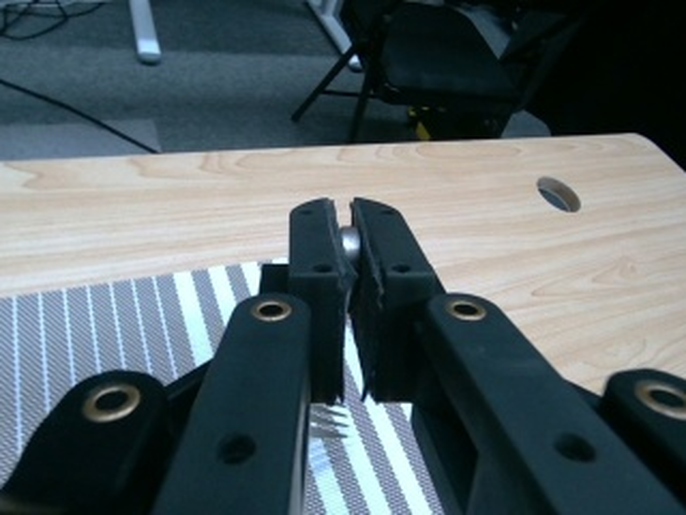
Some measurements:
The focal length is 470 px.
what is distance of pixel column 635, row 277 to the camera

446 mm

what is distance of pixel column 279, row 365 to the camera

63 mm

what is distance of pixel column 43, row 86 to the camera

1284 mm

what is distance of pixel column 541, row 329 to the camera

366 mm

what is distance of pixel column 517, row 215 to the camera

447 mm

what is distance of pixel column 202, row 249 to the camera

312 mm

